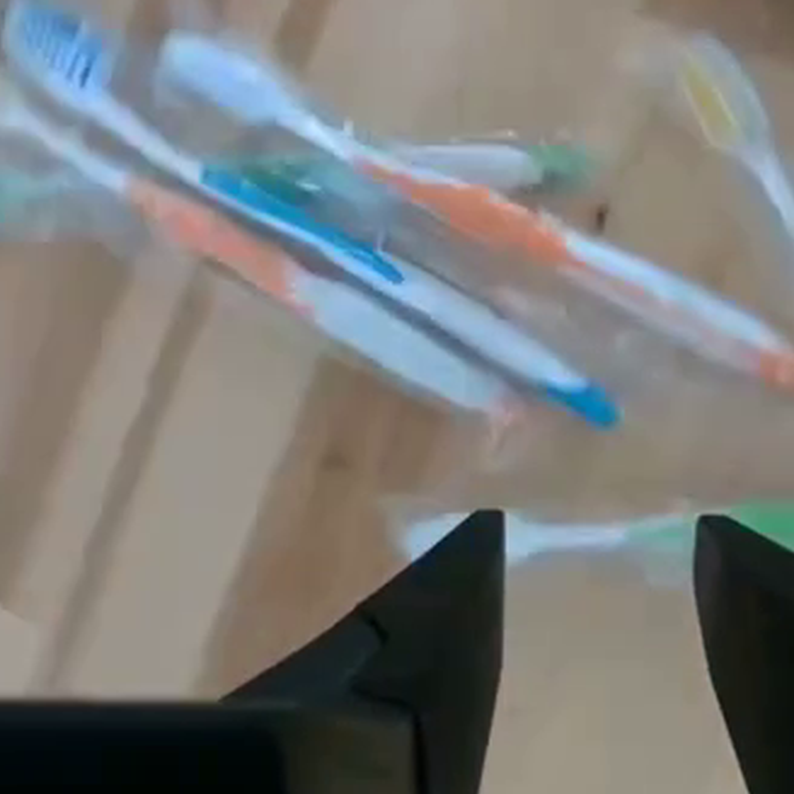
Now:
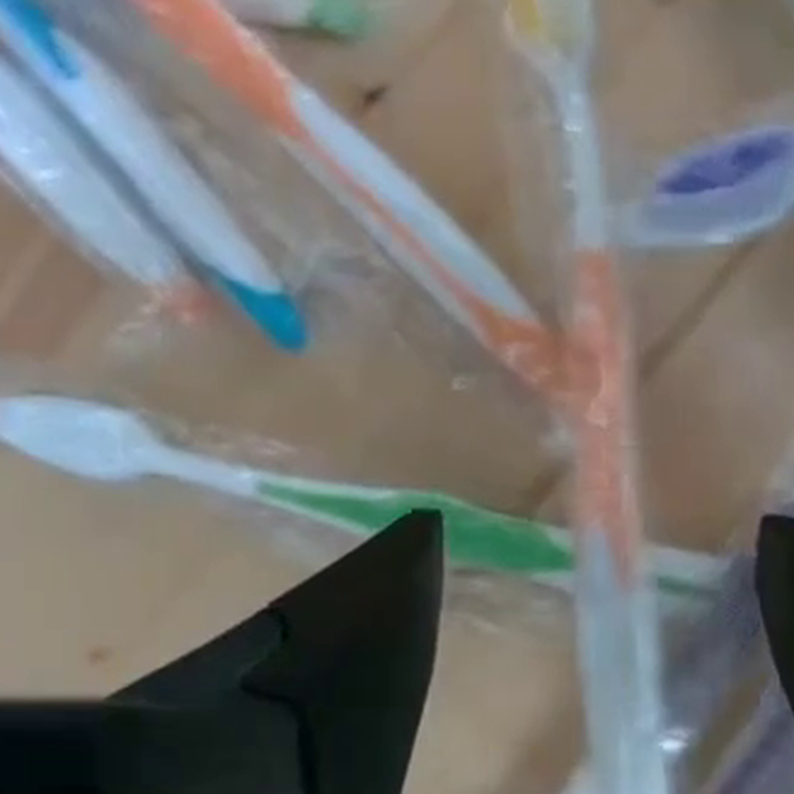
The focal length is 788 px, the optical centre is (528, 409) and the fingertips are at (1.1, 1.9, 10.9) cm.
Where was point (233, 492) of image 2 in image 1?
[608, 545]
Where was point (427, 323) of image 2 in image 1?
[708, 371]
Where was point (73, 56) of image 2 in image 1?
[397, 266]
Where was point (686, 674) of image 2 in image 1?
out of view
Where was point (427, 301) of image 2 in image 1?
[701, 355]
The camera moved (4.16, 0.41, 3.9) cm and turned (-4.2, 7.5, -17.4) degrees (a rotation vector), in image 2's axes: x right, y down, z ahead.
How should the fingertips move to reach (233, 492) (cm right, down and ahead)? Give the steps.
In image 1: (608, 545)
Lens distortion: small
With the camera's turn undone = (608, 545) rotated by (4.2, -7.5, 17.4) degrees = (471, 489)
Shift in x = 471 - 233 = 238 px
Pixels from centre = 471 - 528 = -57 px
Depth = (focal length * move right - pixels from centre * move ahead) / shift = (788 * 4.16 - (-57) * 3.9) / 238 = (3278.08 - (-222.3)) / 238 = 3500.38 / 238 = 14.7 cm
Right of the camera = (x - centre x) * depth / focal length = (233 - 528) * 14.7 / 788 = -5.5 cm
Down from the camera = (y - centre y) * depth / focal length = (492 - 409) * 14.7 / 788 = 1.5 cm
From the fingertips = (right, down, depth) - fingertips = (-5.5, 1.5, 14.7) - (1.1, 1.9, 10.9) = (-6.6, -0.4, 3.8) cm
Between the fingers? no
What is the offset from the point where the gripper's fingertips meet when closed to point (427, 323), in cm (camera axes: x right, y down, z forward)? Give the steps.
In image 1: (708, 371)
Lens distortion: small
With the camera's turn undone = (708, 371) rotated by (4.2, -7.5, 17.4) degrees = (616, 354)
Shift in x = 616 - 427 = 189 px
Pixels from centre = 616 - 528 = 88 px
Depth = (focal length * move right - pixels from centre * move ahead) / shift = (788 * 4.16 - 88 * 3.9) / 189 = (3278.08 - 343.2) / 189 = 2934.88 / 189 = 15.5 cm
Right of the camera = (x - centre x) * depth / focal length = (427 - 528) * 15.5 / 788 = -2.0 cm
Down from the camera = (y - centre y) * depth / focal length = (323 - 409) * 15.5 / 788 = -1.7 cm
From the fingertips = (right, down, depth) - fingertips = (-2.0, -1.7, 15.5) - (1.1, 1.9, 10.9) = (-3.1, -3.6, 4.6) cm
Between the fingers? no
